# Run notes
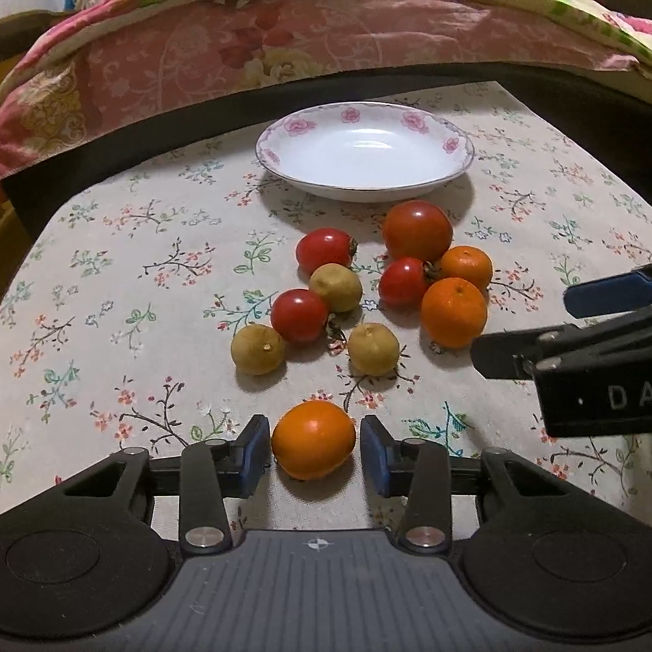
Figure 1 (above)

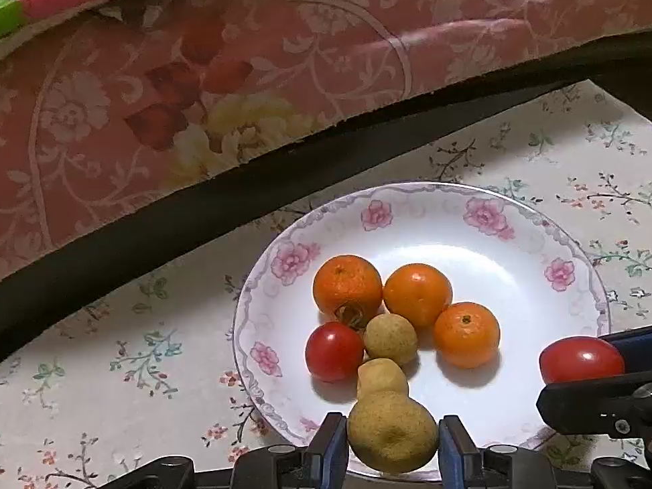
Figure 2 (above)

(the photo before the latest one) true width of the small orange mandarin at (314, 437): 34mm.
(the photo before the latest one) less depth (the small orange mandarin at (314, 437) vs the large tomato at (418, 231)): The small orange mandarin.
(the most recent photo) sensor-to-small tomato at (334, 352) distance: 225mm.
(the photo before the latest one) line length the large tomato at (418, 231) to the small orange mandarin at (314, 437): 133mm.
